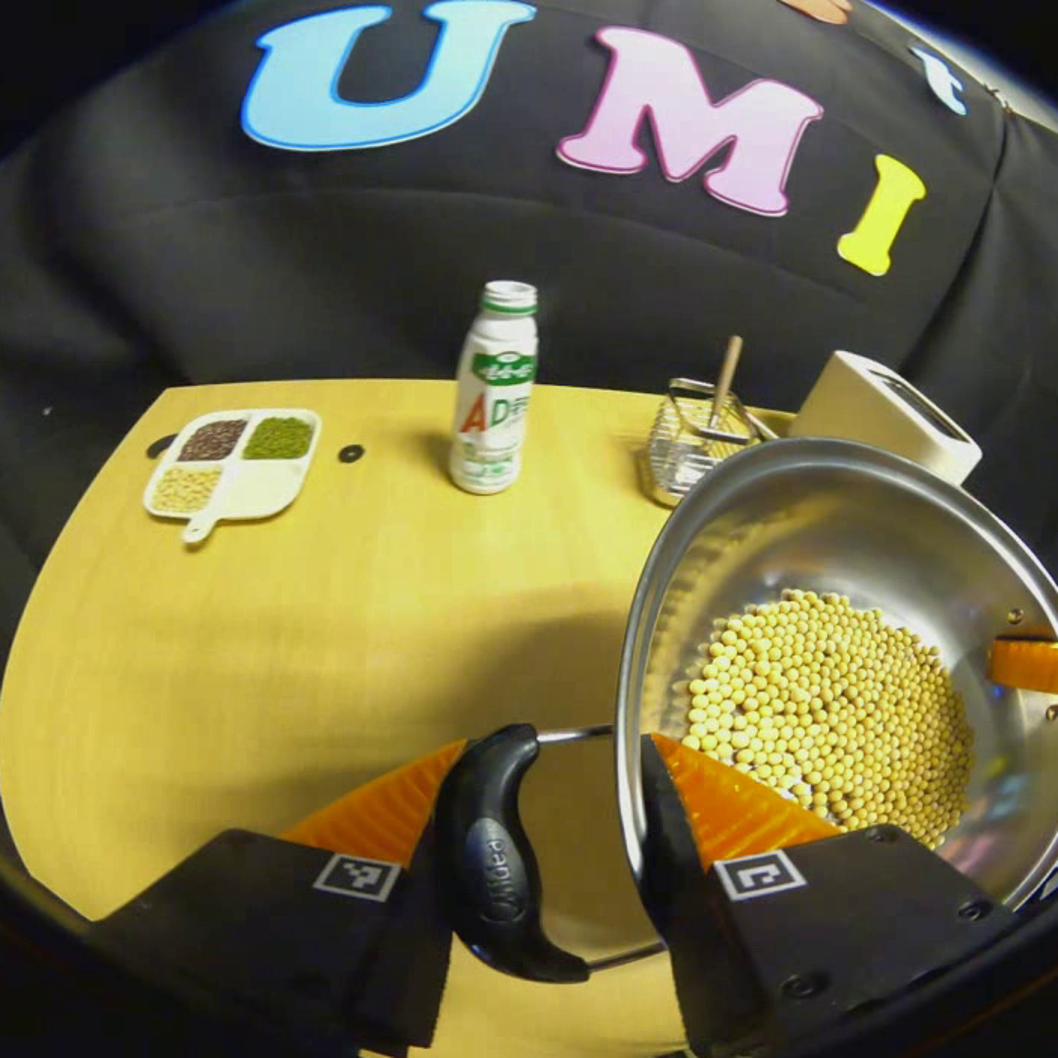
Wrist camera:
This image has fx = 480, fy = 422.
1. Say which is more distant from the camera: the white bottle or the black side handle at (489, 867). Reply in plain English.
Farther: the white bottle
2. Would you mind estimating how wide the white bottle is? Reply in plain English.
55 mm, roughly.
